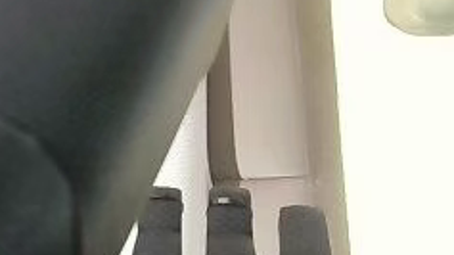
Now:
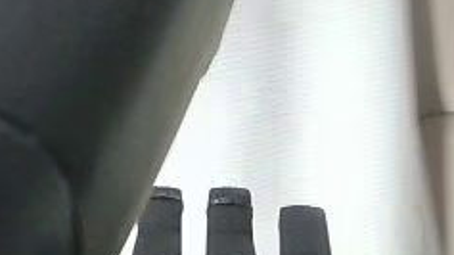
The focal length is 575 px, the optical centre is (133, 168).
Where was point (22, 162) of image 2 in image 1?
on the gripper
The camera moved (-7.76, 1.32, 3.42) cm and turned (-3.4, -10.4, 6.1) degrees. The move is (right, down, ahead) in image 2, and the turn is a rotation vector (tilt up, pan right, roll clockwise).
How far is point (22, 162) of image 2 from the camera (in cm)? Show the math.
Match in image 1: it moves with the camera, so can't triangulate
Depth ~ 4.6 cm
